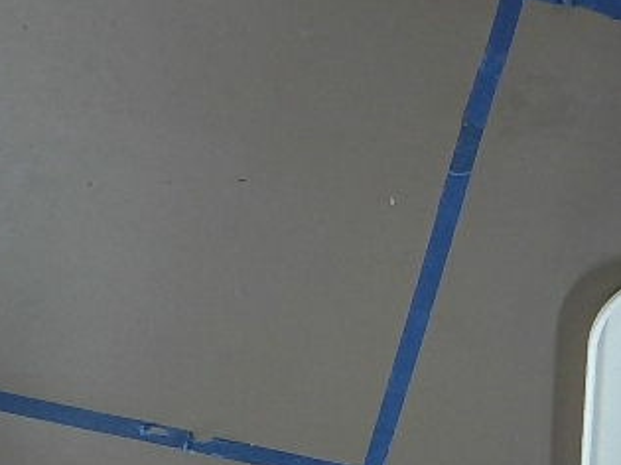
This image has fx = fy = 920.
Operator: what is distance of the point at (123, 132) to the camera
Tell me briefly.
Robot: Seen from the camera, the point at (123, 132) lies at a depth of 399 millimeters.
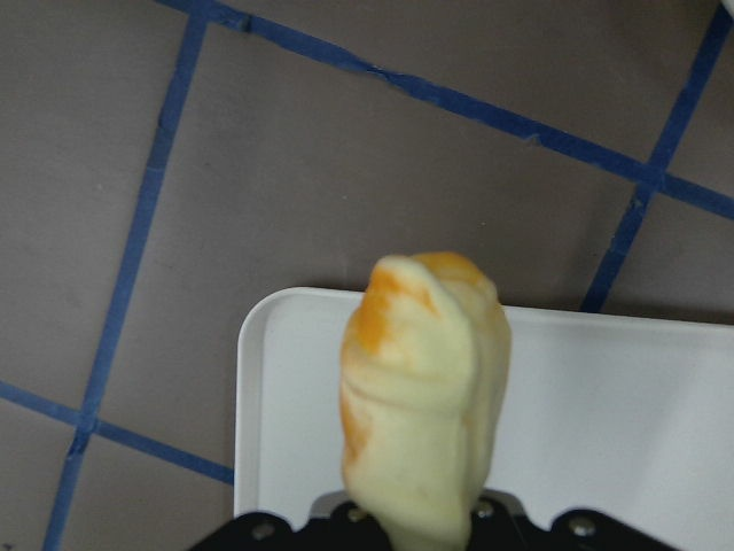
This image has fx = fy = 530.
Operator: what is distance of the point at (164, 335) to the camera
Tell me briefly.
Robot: Seen from the camera, the point at (164, 335) lies at a depth of 293 millimeters.
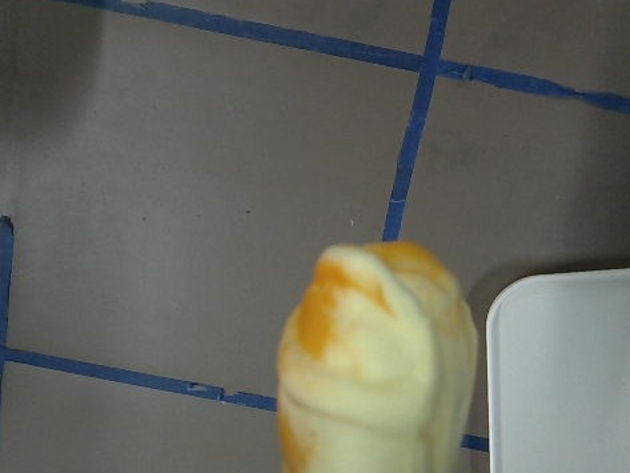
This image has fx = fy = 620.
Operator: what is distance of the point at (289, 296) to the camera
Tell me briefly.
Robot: Seen from the camera, the point at (289, 296) lies at a depth of 407 millimeters.
